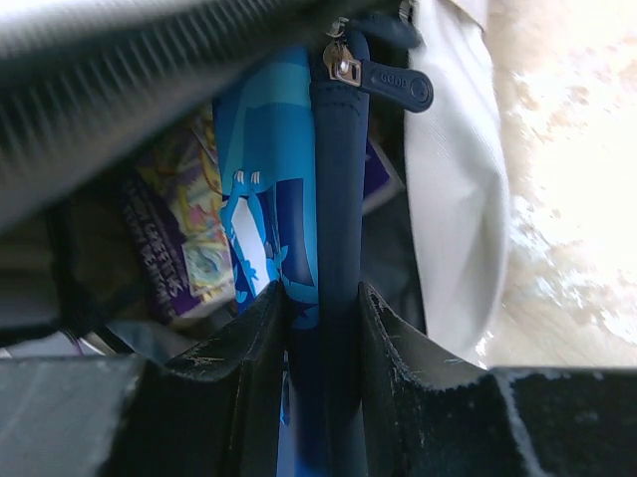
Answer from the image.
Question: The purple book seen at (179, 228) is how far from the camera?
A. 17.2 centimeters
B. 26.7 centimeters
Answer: B. 26.7 centimeters

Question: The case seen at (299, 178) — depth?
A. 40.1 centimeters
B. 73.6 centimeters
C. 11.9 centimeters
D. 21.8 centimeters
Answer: C. 11.9 centimeters

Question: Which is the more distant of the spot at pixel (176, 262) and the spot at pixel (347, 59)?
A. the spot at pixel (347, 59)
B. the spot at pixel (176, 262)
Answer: B. the spot at pixel (176, 262)

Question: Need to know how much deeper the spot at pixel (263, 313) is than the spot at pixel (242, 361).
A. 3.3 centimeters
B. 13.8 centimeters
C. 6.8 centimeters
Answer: A. 3.3 centimeters

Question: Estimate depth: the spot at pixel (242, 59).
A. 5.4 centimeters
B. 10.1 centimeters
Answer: B. 10.1 centimeters

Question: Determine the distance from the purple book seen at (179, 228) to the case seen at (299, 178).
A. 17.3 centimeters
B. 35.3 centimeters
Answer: A. 17.3 centimeters

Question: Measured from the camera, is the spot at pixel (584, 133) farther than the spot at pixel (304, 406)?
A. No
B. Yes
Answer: B. Yes

